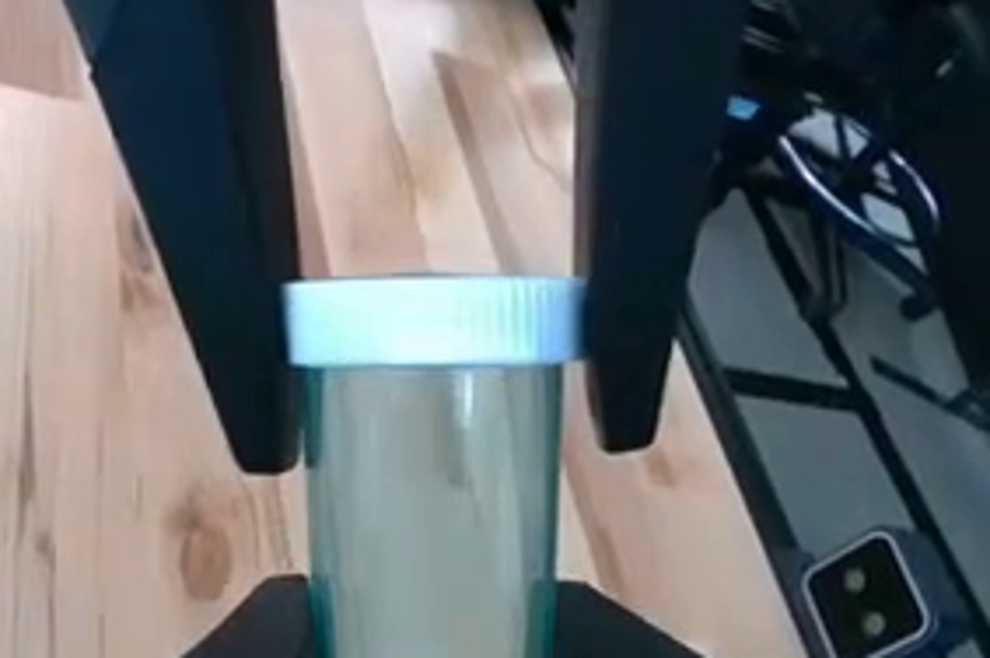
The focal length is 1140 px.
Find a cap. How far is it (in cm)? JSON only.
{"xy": [372, 323], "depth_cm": 9.1}
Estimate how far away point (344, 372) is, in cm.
9.3
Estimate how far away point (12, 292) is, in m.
0.382
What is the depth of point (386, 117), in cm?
54.2
